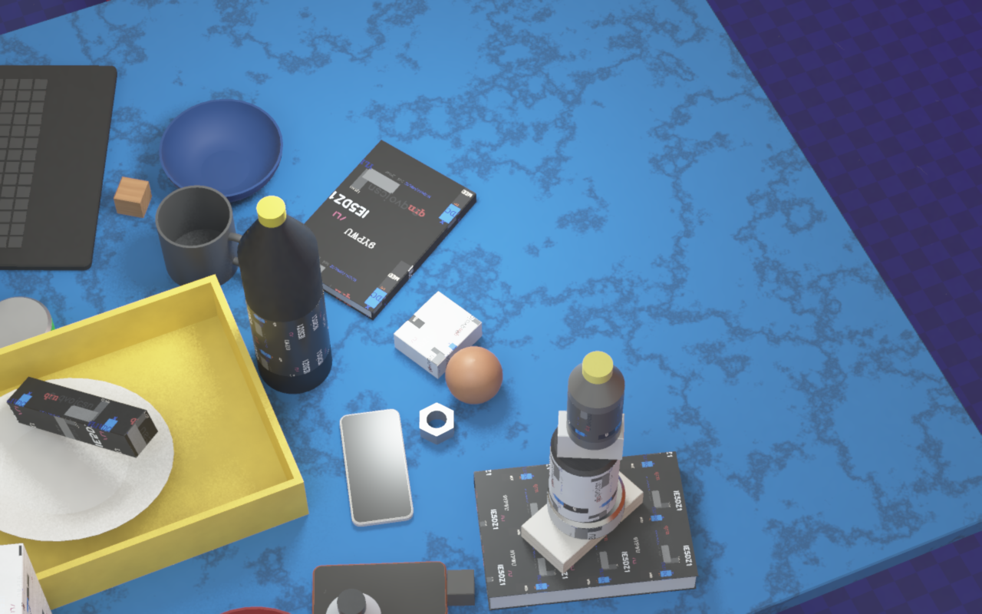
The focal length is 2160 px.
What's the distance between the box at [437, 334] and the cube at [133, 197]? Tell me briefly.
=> The cube at [133, 197] lies at a distance from the box at [437, 334] of about 0.42 meters.
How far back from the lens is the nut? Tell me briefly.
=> The range from the camera to the nut is 2.50 meters.
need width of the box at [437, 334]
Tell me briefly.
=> Width-wise, the box at [437, 334] comes in at 0.09 meters.
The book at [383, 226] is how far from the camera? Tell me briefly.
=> The camera is separated from the book at [383, 226] by 2.64 meters.
